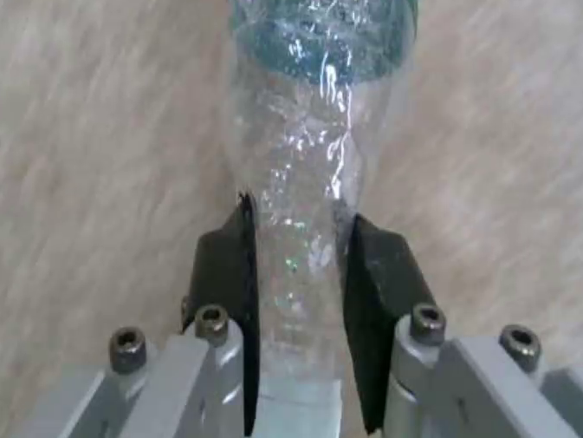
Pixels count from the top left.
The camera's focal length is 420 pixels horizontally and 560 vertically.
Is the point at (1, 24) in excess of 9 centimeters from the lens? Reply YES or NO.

YES

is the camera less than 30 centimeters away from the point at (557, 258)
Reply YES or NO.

YES

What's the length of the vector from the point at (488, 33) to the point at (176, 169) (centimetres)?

Approximately 18.0 centimeters

